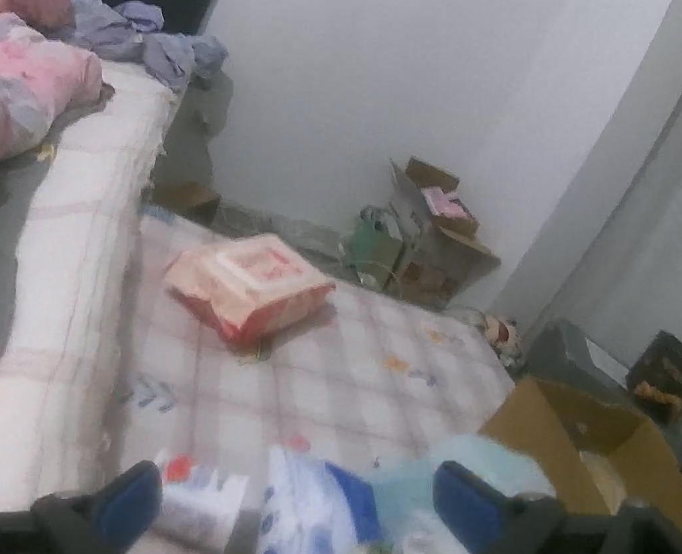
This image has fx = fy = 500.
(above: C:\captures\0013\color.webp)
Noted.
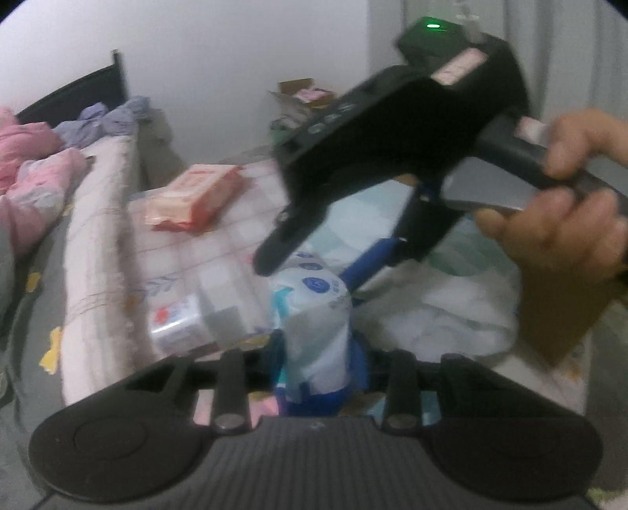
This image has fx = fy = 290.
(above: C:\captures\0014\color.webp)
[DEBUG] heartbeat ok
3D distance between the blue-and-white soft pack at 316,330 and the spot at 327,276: 0.03 m
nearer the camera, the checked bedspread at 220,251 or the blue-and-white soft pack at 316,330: the blue-and-white soft pack
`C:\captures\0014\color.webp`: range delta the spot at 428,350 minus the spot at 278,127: -1.49 m
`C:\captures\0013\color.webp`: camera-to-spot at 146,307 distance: 0.45 m
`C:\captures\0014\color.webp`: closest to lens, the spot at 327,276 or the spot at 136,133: the spot at 327,276
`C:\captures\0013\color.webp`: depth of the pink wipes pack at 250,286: 0.48 m
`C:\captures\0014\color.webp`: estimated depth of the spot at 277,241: 0.15 m
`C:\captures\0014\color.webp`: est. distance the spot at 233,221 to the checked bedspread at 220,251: 0.08 m
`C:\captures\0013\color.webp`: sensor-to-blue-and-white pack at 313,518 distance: 0.28 m
